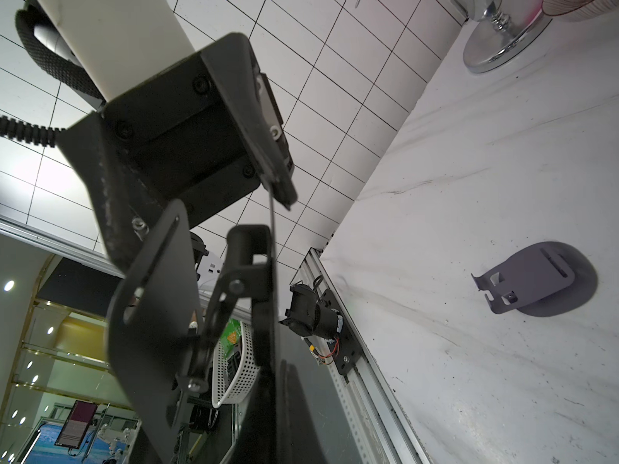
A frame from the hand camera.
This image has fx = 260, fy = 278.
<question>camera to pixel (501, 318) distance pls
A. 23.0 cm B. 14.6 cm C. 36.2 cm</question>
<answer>C</answer>
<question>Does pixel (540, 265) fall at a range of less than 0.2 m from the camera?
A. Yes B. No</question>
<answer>B</answer>
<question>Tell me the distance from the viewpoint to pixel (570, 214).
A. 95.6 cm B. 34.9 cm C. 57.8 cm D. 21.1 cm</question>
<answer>B</answer>
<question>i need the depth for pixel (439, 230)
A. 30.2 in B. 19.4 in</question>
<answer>B</answer>
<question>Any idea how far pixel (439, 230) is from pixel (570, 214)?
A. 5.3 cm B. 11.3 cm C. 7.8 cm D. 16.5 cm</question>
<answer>D</answer>
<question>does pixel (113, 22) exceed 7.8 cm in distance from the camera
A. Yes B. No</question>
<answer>A</answer>
